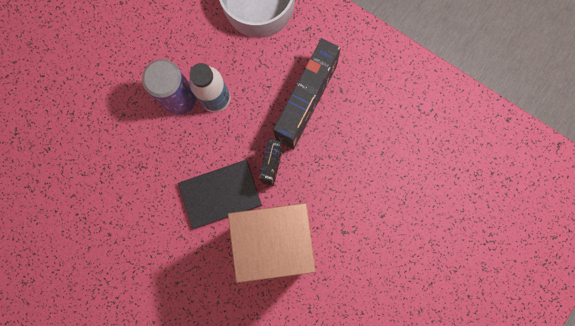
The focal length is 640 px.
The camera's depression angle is 83 deg.
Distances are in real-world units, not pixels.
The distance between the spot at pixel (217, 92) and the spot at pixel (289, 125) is 11 cm.
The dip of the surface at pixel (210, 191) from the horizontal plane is 0 deg.
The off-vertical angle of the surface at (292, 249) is 90 deg.
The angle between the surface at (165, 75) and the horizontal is 0 deg.
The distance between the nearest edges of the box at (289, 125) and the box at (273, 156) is 1 cm.
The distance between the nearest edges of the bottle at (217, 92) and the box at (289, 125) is 9 cm.
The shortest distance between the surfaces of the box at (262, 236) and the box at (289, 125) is 9 cm.
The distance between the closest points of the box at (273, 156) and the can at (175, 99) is 14 cm.
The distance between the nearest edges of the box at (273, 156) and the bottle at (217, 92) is 9 cm.
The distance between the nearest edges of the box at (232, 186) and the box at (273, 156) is 1 cm.
